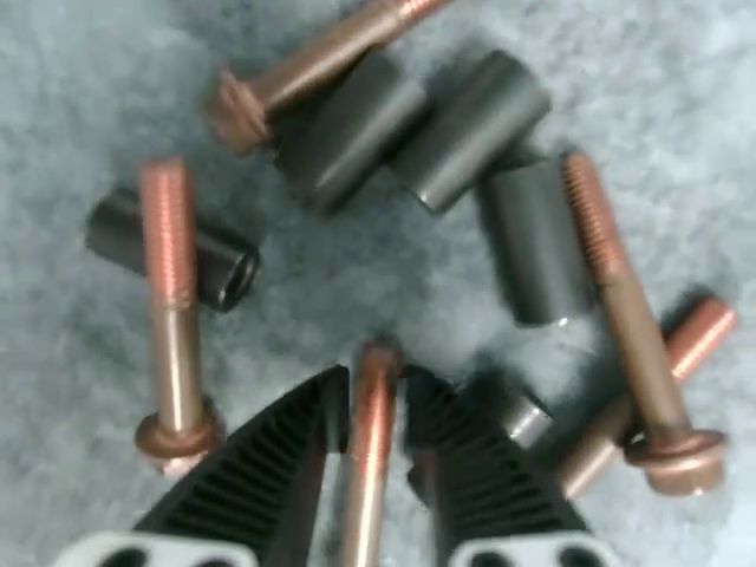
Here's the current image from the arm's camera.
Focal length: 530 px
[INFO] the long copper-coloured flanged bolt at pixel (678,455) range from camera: 11 cm
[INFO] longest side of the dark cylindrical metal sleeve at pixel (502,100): 3 cm
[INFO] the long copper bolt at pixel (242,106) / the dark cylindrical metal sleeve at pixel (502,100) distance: 5 cm
